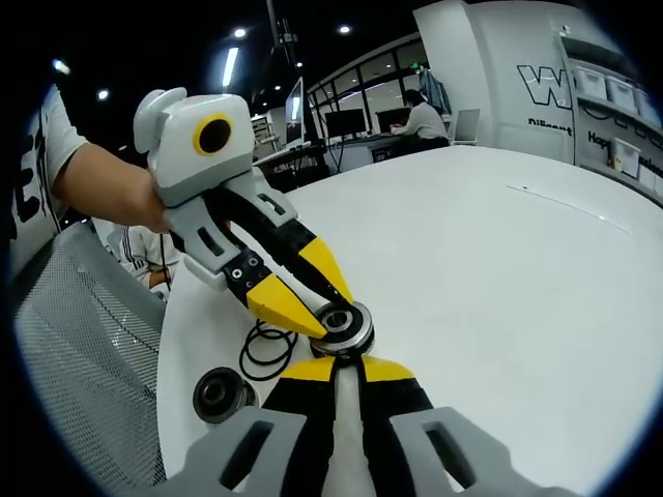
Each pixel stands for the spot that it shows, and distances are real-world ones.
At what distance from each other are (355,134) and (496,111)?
5.577ft

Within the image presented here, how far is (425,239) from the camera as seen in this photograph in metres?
0.225

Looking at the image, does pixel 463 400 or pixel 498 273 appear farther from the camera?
pixel 498 273

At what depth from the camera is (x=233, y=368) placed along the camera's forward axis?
0.133 metres

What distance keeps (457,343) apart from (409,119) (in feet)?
6.946

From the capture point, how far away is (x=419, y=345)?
4.82 inches

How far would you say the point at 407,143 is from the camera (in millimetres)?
1830

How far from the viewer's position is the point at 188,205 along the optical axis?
0.121 meters

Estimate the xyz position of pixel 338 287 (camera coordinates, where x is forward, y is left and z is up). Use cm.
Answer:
(13.7, 0.2, -2.0)

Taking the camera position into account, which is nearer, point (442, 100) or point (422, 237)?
point (422, 237)

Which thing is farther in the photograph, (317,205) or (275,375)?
(317,205)

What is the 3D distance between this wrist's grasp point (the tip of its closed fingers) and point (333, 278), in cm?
5.0

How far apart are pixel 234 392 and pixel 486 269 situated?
20.8 centimetres

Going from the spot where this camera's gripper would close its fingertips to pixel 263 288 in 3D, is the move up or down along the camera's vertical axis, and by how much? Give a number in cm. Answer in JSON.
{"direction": "up", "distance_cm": 4.4}

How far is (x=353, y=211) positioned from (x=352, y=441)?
0.305 meters

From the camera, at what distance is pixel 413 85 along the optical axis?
247.0 cm

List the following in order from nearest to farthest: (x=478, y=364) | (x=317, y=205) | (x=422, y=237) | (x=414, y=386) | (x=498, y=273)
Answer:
1. (x=414, y=386)
2. (x=478, y=364)
3. (x=498, y=273)
4. (x=422, y=237)
5. (x=317, y=205)

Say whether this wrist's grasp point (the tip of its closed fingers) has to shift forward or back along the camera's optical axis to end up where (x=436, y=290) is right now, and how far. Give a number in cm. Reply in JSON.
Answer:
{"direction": "forward", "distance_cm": 3.3}

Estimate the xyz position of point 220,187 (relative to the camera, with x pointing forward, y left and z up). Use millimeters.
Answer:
(140, 89, 50)

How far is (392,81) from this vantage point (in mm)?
2696

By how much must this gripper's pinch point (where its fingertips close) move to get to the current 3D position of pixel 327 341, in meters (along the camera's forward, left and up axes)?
(-0.004, 0.012, 0.012)

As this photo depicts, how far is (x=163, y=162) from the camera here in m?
0.088

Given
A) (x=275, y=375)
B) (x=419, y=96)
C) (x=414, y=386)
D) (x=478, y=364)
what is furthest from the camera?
(x=419, y=96)

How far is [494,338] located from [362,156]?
2119 mm

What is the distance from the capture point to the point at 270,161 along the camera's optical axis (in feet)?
2.168

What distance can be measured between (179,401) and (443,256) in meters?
0.263

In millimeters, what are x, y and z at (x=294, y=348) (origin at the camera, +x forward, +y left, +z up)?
(142, 32, -66)
